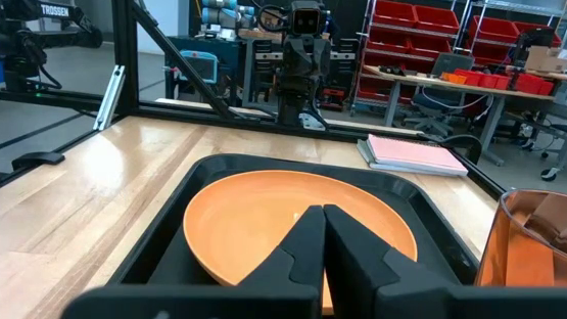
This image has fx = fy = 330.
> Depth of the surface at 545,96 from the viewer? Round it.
Roughly 11 ft from the viewpoint.
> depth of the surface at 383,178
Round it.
About 2 ft.
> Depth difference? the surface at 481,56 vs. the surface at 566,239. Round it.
Something like 15 ft.
